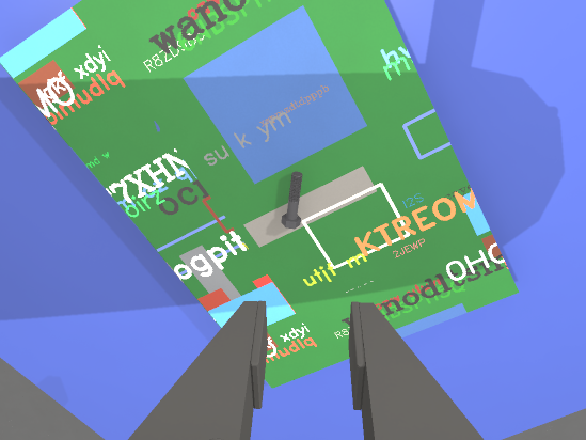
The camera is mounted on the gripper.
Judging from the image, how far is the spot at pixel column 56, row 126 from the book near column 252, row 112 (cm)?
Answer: approx 8.6 centimetres
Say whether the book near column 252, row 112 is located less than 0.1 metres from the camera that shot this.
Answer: Nope
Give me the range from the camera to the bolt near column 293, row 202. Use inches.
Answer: Roughly 9.6 inches.
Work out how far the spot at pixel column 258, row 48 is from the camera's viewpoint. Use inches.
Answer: Roughly 8.5 inches.
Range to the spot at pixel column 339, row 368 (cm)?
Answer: About 31.7 centimetres.
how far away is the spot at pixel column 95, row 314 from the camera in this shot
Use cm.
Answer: Roughly 30.3 centimetres from the viewpoint.
